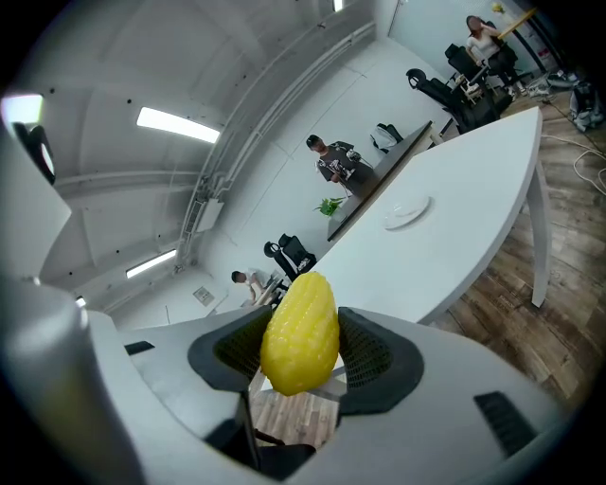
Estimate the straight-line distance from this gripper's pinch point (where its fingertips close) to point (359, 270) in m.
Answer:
0.311

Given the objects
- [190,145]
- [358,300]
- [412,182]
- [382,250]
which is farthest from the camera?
[190,145]

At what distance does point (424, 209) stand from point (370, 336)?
0.347m

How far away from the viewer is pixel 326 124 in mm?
2496

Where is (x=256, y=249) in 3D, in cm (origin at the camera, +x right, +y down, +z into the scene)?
(-131.1, 30.5, 381.3)

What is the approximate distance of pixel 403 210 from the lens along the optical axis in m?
0.348

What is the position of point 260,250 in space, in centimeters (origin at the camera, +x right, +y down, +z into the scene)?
(-116.8, 32.8, 378.8)

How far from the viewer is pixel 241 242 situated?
12.682 feet

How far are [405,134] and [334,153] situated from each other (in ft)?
6.517

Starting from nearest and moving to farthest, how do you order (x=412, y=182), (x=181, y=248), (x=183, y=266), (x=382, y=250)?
(x=382, y=250), (x=412, y=182), (x=181, y=248), (x=183, y=266)

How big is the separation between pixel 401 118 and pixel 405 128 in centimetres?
21.6

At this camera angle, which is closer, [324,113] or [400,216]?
[400,216]

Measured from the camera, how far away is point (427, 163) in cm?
39.6

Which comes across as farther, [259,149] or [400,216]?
[259,149]

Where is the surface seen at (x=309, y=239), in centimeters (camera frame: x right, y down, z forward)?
(12.2, 1.7, 337.1)

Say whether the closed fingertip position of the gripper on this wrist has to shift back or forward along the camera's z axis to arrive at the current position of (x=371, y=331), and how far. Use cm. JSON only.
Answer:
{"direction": "back", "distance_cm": 3.6}

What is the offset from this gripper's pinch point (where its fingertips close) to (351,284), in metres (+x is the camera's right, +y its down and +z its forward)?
(0.132, 0.068, 0.250)

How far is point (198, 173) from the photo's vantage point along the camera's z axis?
2636mm

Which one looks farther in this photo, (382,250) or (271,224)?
(271,224)

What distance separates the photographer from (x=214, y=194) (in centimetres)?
291.6

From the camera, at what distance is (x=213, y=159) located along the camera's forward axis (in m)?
2.608

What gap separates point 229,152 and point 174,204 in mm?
1791

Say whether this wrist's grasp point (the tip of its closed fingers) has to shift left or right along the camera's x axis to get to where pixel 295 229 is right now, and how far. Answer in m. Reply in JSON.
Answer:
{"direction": "left", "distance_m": 0.184}

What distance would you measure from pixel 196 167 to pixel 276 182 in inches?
75.45

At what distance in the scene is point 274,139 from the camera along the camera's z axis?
9.288 ft

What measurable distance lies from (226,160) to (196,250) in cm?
338.6

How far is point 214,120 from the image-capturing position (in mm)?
2146
